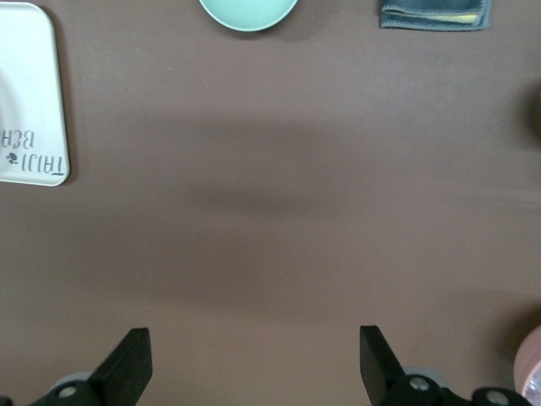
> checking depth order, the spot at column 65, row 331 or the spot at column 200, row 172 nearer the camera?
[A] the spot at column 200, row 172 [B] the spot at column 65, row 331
[A] the spot at column 200, row 172
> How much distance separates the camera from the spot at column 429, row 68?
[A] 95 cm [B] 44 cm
[B] 44 cm
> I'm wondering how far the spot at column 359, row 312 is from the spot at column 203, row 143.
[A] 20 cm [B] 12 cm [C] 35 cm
[C] 35 cm
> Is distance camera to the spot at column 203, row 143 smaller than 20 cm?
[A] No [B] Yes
[A] No
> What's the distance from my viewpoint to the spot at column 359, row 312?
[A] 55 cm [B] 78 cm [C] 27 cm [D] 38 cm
[A] 55 cm
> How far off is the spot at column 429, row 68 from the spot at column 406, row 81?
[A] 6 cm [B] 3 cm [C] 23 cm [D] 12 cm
[B] 3 cm
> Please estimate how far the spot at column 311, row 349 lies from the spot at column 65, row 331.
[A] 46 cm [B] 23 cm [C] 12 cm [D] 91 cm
[A] 46 cm
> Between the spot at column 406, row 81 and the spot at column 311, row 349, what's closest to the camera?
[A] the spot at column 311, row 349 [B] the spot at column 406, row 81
[B] the spot at column 406, row 81
